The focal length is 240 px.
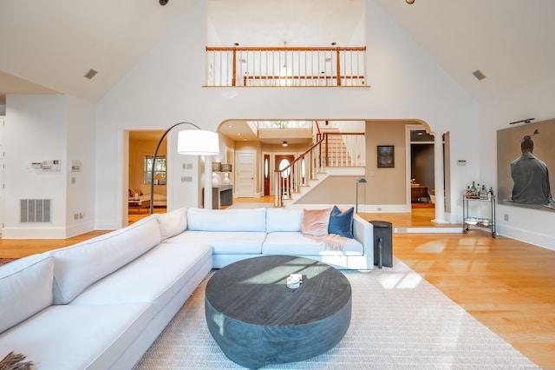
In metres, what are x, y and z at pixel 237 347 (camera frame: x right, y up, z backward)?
(-0.24, -0.98, -1.46)

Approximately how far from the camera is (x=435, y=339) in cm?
182

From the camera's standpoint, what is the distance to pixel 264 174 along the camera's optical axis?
1143cm

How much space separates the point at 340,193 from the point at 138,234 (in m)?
5.72

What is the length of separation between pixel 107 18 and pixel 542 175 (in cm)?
767

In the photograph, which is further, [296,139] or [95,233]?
[296,139]

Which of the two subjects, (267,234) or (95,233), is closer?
(267,234)

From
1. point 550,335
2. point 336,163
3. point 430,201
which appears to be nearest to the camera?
point 550,335

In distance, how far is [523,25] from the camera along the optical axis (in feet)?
11.7

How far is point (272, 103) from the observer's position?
5438 mm

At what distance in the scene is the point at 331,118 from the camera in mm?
5449

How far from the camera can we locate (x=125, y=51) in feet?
15.9

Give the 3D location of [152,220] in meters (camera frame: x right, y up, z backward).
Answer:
(-1.45, -0.41, -2.79)

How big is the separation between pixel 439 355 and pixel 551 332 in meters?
1.09

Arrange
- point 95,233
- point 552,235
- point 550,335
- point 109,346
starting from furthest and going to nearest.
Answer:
point 95,233 → point 552,235 → point 550,335 → point 109,346

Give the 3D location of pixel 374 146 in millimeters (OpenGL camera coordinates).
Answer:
(2837, 1132, -7094)

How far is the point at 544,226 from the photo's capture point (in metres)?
3.99

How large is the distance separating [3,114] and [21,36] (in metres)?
3.01

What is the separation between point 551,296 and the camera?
8.05 feet

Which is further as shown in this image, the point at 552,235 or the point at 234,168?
the point at 234,168

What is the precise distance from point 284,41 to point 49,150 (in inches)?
256

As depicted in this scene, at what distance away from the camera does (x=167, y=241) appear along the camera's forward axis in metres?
3.00

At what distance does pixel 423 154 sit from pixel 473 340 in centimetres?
980
